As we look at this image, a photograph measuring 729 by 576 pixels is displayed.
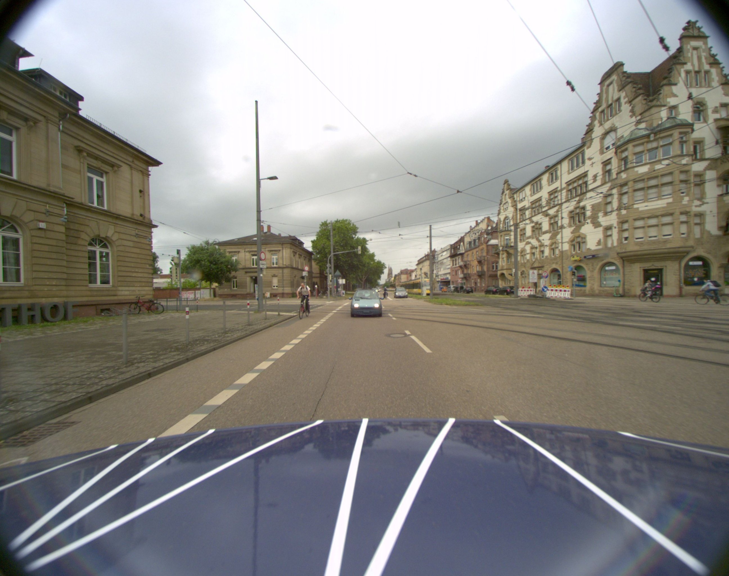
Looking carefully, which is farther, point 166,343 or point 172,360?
point 166,343

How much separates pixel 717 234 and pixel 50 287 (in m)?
48.2

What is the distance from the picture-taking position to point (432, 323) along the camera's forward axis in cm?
1110

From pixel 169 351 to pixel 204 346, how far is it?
31.8 inches

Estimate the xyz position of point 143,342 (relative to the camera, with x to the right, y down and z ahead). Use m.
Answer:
(-6.86, 1.60, 7.90)

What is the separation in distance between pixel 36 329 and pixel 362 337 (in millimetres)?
13103

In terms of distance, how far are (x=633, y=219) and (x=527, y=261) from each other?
18895 mm

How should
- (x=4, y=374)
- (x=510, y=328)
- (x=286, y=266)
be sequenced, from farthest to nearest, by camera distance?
(x=286, y=266) > (x=510, y=328) > (x=4, y=374)

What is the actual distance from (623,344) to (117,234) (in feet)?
77.0

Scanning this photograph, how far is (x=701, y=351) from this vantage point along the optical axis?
19.8 feet

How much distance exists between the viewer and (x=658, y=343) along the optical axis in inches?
270

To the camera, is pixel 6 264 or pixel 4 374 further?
pixel 6 264

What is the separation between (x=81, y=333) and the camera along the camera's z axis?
9.48 meters

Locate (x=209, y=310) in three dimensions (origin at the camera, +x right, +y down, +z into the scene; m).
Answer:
(-12.21, 1.56, 20.01)

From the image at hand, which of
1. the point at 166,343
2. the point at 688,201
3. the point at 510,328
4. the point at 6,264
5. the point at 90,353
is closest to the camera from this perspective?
the point at 90,353

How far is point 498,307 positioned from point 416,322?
10.5 metres

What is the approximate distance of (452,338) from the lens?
7999 millimetres

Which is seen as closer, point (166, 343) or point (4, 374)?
point (4, 374)

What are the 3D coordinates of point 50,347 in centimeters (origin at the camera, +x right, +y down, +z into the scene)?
(-889, 160, 721)

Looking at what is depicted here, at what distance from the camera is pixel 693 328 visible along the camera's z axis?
884 centimetres

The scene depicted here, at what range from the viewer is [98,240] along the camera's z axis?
1429 centimetres

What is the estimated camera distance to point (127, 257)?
1565 centimetres

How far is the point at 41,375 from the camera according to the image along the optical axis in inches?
196
